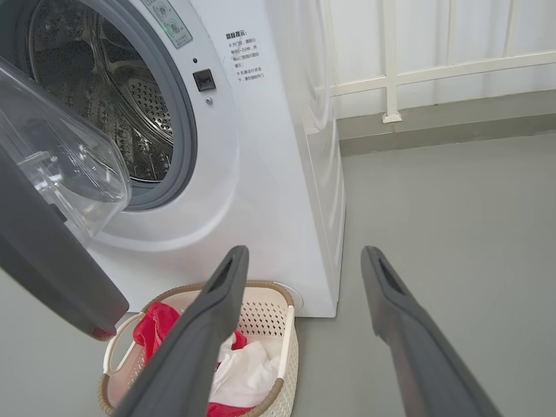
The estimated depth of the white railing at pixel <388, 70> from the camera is 1.15 m.
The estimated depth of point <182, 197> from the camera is 0.48 m.
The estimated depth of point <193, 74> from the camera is 0.36 m.
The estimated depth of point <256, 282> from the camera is 0.52 m.
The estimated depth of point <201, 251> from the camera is 0.52 m.
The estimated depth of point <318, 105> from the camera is 0.53 m.
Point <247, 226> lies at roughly 0.46 m from the camera.
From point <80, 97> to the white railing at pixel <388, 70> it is 1.05 m.
